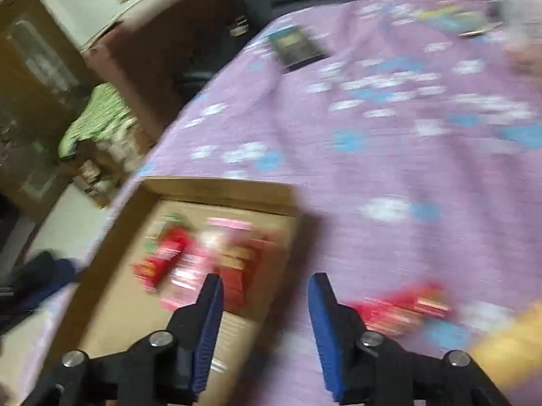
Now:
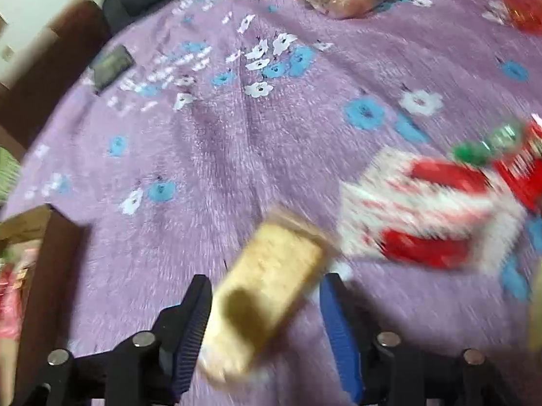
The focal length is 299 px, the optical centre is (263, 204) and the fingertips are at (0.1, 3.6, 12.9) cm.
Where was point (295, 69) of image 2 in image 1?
[537, 140]
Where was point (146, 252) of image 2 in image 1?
[421, 268]
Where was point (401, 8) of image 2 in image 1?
out of view
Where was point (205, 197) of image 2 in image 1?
[477, 231]
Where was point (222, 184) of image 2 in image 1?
[493, 225]
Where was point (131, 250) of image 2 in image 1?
[396, 260]
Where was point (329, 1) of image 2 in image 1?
out of view
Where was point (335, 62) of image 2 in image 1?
out of view
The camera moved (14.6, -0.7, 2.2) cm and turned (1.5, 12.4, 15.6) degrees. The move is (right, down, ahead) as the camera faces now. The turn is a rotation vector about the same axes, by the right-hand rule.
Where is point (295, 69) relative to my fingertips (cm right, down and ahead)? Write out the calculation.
Match in image 1: (537, 140)
Lens distortion: too large to triangulate
Estimated depth ~ 19.9 cm
Right of the camera ~ 2.3 cm
Down from the camera ~ -9.8 cm
Offset = (right, down, depth) - fingertips = (2.3, -9.8, 19.9) - (0.1, 3.6, 12.9) = (2.2, -13.4, 7.0) cm
Is that point where the fingertips would close? no
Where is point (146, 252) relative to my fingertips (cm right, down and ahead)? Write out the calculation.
Match in image 1: (421, 268)
Lens distortion: too large to triangulate
Estimated depth ~ 17.8 cm
Right of the camera ~ -7.4 cm
Down from the camera ~ 3.1 cm
Offset = (right, down, depth) - fingertips = (-7.4, 3.1, 17.8) - (0.1, 3.6, 12.9) = (-7.5, -0.5, 4.9) cm
Is that point where the fingertips would close? no
